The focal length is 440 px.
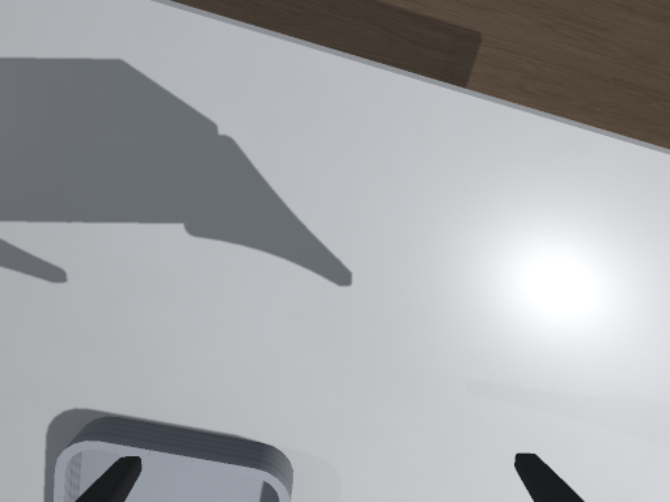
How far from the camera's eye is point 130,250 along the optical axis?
16.8cm

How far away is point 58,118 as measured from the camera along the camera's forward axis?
155 mm

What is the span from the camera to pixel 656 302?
0.171 meters

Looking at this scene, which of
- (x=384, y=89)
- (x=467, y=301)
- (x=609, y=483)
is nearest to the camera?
(x=384, y=89)

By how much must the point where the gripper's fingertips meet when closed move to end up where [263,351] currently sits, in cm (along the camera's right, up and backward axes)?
(-2.7, 1.2, -6.9)

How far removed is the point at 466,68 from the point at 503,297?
0.991m

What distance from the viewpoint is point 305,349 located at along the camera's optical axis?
0.584ft

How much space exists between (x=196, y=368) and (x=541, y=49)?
1.112m

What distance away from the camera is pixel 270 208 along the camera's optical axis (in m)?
0.163

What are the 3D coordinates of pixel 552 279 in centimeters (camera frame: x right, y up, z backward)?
(8.4, -1.1, -16.9)

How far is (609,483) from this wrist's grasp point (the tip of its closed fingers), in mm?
156

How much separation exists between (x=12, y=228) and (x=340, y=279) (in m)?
0.125

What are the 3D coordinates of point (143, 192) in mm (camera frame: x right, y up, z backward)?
(-70, 21, -162)

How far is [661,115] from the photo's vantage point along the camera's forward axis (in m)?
1.049

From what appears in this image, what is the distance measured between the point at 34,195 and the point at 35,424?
9.9cm

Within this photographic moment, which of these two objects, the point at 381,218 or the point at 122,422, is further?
the point at 122,422

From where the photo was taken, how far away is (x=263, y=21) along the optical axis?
3.290 ft

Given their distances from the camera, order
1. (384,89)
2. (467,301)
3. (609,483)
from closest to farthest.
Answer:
(384,89)
(467,301)
(609,483)

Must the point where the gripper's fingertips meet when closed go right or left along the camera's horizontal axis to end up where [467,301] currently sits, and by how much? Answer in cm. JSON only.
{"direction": "right", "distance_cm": 5.3}

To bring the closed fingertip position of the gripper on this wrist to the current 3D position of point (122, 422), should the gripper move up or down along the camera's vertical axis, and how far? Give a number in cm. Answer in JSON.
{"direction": "down", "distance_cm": 1.9}

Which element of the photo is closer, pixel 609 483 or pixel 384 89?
pixel 384 89

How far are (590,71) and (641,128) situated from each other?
0.627ft

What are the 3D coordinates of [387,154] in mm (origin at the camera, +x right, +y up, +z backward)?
(19, 34, -157)

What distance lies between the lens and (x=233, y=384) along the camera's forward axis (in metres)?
0.182

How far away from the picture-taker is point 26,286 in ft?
0.564
